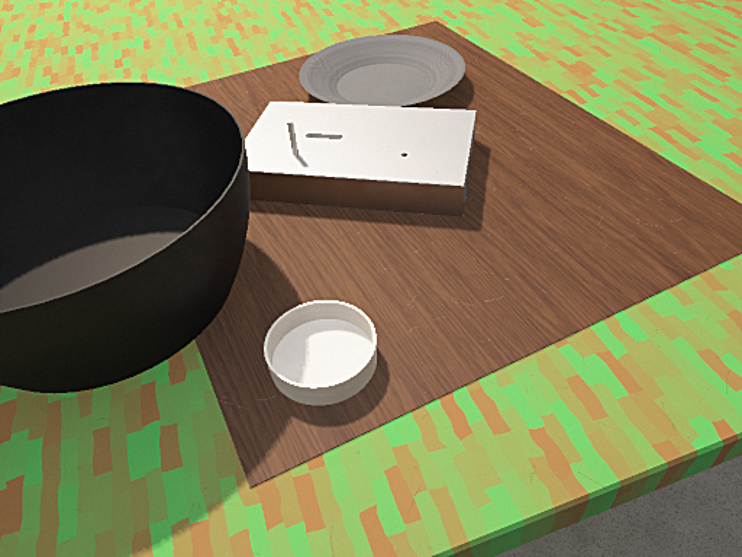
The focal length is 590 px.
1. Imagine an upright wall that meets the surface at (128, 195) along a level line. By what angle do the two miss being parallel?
About 26°.
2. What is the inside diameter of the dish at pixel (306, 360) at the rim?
About 6 cm.
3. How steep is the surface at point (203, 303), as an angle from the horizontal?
About 70°.
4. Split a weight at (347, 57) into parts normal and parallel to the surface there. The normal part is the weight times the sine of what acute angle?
About 63°.
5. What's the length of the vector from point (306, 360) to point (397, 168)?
About 17 cm.
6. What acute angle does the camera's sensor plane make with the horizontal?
About 46°.
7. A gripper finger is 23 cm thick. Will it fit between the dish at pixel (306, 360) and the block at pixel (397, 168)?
Nope.
